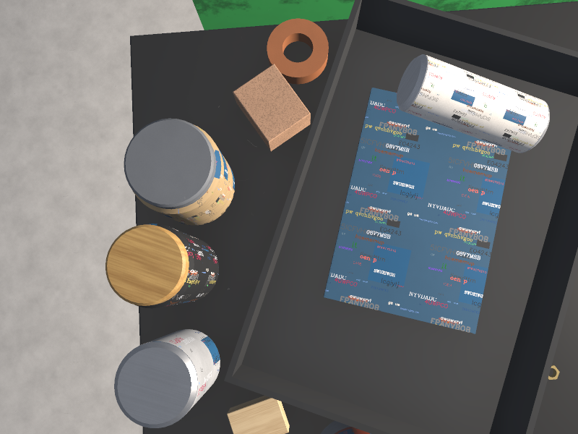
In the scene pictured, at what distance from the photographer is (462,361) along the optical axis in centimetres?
52.5

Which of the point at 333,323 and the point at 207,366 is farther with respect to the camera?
the point at 333,323

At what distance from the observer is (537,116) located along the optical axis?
484 millimetres

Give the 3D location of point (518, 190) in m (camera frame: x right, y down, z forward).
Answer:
(0.234, -0.027, 0.544)

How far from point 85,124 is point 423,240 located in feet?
4.082

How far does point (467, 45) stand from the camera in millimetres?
529

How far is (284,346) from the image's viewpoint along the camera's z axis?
53.2 centimetres

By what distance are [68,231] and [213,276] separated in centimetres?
110.1

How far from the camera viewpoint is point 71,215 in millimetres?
1479

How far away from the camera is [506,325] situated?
528 mm

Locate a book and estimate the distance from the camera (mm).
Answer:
(417, 218), 530 mm

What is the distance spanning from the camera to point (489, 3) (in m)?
1.144

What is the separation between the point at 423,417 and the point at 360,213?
0.683ft

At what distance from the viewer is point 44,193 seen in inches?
58.59

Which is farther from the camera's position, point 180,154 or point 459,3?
point 459,3

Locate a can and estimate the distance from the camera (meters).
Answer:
[166, 377], 0.415 meters

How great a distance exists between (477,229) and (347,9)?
0.757m

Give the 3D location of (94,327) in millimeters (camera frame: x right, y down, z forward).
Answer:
(-526, 298, 1439)

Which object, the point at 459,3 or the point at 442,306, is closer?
the point at 442,306
